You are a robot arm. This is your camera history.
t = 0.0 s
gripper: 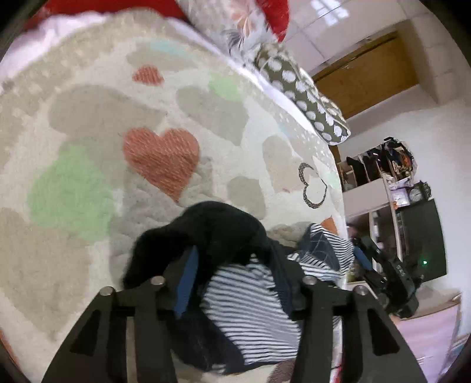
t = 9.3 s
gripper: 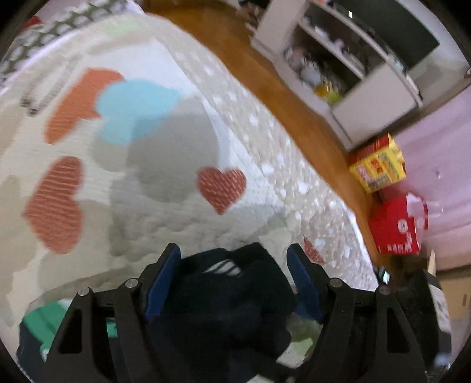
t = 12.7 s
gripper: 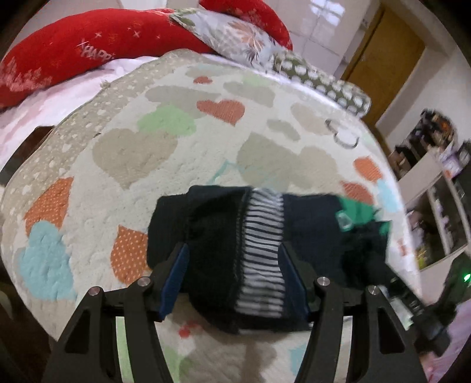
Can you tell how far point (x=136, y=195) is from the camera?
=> 7.1 in.
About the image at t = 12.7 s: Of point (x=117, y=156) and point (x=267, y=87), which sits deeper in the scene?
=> Point (x=267, y=87).
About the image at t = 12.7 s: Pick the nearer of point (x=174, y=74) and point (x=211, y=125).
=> Point (x=211, y=125).
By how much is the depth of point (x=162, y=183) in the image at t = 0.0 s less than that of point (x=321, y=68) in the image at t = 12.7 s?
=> 50.8 in.
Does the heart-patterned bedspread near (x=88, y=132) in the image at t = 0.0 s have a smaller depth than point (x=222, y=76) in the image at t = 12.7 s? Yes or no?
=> Yes.
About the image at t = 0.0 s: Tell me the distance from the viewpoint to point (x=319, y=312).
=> 2.0 in.
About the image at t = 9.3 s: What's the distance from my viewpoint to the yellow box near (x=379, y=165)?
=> 32.1 in.
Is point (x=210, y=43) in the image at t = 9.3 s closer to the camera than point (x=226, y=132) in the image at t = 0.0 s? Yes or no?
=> No.
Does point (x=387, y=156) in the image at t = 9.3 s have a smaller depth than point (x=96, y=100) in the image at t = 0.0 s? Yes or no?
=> No.
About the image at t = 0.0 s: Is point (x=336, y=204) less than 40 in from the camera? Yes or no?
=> Yes.
